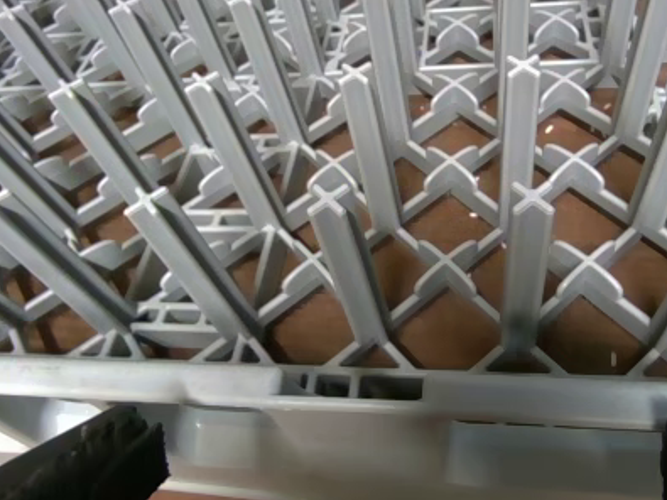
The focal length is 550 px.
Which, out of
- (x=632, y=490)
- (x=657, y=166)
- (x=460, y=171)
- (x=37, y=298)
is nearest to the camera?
(x=632, y=490)

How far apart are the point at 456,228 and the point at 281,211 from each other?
0.08m

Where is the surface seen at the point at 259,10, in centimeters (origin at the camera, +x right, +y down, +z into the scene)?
(-2.9, -9.4, 22.0)

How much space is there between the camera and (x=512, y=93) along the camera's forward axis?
165 millimetres

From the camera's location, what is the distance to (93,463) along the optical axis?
8.4 centimetres

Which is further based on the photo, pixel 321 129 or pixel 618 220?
pixel 321 129

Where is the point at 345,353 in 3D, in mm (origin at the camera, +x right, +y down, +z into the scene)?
(5, 39, 206)

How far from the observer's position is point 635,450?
0.342 ft

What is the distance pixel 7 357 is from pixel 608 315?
0.18 metres

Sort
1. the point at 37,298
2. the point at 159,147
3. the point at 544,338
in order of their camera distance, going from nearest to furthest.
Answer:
the point at 544,338
the point at 37,298
the point at 159,147

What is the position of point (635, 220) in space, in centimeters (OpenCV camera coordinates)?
(11.9, -1.2, 20.3)

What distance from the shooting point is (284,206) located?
0.25 m

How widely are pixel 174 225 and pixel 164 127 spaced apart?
165mm

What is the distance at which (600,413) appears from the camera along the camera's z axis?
93 mm

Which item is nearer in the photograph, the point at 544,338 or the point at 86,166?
the point at 544,338

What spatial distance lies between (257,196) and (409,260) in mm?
69

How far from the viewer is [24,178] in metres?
0.25

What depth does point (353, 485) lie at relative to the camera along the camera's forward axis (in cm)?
13.8

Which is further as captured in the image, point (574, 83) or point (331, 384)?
point (574, 83)

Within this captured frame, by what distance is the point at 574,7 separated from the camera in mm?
294

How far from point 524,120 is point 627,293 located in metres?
0.08

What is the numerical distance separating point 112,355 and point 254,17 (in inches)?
5.66

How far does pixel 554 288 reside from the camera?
205mm
